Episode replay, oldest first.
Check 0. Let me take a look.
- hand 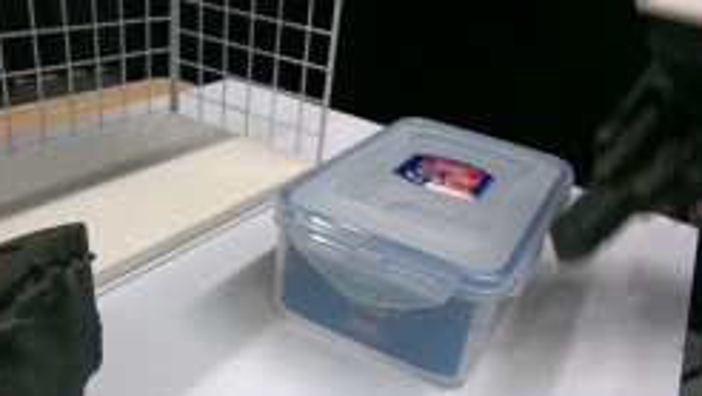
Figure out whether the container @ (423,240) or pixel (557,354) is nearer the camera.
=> Closer: the container @ (423,240)
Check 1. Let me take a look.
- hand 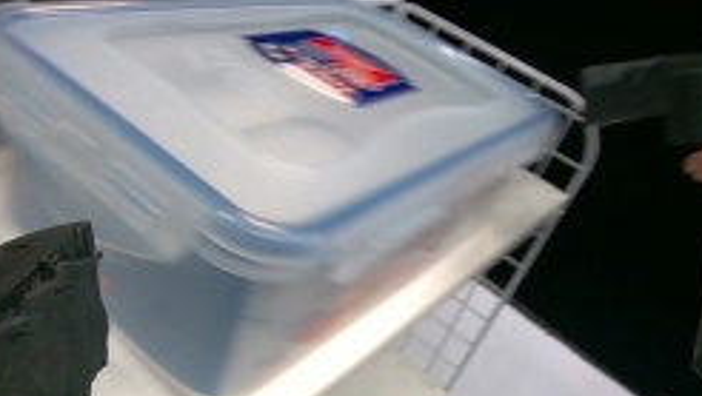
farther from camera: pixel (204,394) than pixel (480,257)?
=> no
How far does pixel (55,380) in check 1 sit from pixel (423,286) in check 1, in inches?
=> ~7.5 inches
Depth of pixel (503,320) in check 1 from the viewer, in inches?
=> The depth is 23.1 inches.
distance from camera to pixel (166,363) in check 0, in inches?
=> 11.2 inches.
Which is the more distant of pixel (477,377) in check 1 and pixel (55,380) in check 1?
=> My answer is pixel (477,377) in check 1.
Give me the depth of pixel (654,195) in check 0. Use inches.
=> I'd say 11.4 inches.
